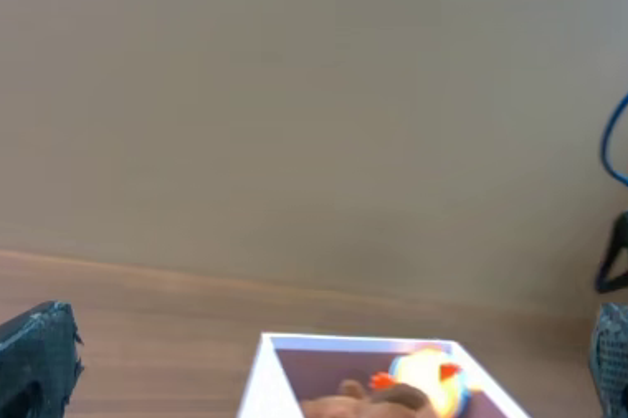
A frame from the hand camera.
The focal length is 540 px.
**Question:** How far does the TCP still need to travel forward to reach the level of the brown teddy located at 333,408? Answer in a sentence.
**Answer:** Ignoring sideways offset, the brown teddy located at 333,408 is ahead of the fingertips along the tool axis by 17.7 centimeters.

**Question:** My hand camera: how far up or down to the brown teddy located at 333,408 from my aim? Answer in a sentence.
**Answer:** The up/down offset of the brown teddy located at 333,408 from the tool axis, in the gripper frame, is 25.5 centimeters down.

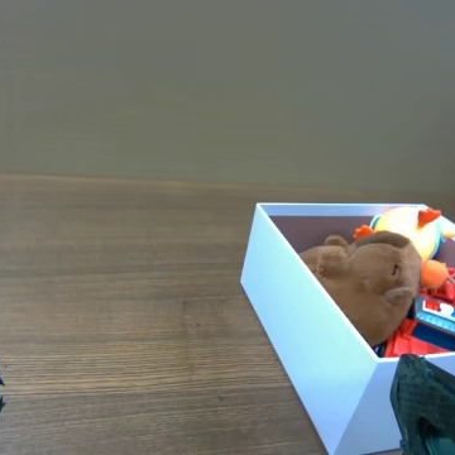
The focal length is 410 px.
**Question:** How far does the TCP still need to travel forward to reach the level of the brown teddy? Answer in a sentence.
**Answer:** Ignoring sideways offset, the brown teddy is ahead of the fingertips along the tool axis by 18.9 centimeters.

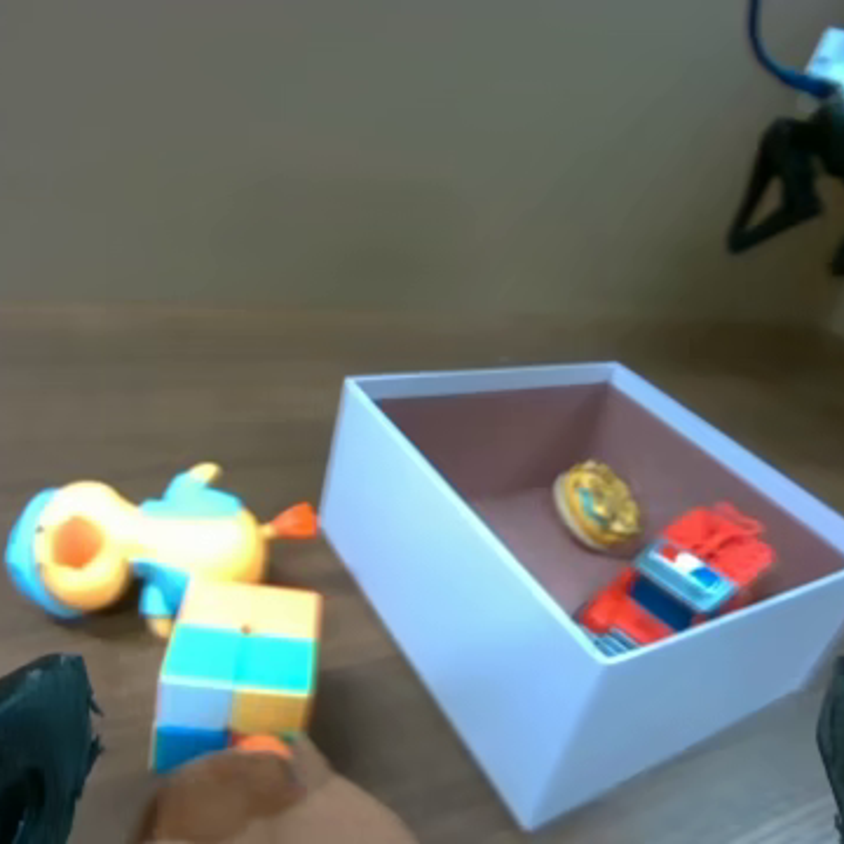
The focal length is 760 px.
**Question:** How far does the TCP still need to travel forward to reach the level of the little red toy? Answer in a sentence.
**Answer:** Ignoring sideways offset, the little red toy is ahead of the fingertips along the tool axis by 20.0 centimeters.

